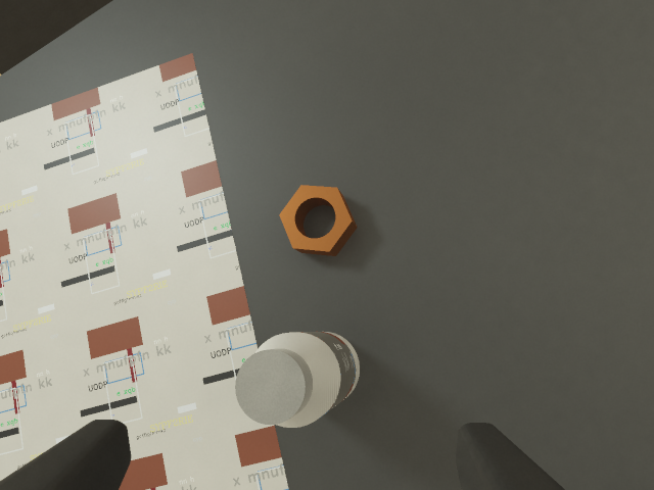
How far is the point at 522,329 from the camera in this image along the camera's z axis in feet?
0.964

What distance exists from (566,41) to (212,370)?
296mm

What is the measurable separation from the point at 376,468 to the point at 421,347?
0.240 feet

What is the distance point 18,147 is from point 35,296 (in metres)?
0.111

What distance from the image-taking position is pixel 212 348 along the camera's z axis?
33.0 cm

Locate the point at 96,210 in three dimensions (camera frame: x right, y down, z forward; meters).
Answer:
(-0.158, -0.023, 0.363)

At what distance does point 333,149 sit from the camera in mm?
334

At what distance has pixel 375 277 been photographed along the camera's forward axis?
12.44 inches

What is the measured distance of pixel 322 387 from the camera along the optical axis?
232 mm

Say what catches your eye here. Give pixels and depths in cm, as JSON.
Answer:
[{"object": "nut", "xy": [300, 210], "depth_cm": 31.8}, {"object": "bottle", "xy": [296, 378], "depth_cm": 21.3}]

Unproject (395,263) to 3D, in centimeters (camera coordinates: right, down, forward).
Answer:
(4.2, 1.1, 31.5)

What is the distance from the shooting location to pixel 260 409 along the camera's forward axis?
21.4 centimetres

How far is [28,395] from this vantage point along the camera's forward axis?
1.156 feet

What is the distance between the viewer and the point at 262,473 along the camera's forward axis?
312mm

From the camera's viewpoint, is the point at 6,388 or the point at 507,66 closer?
the point at 507,66
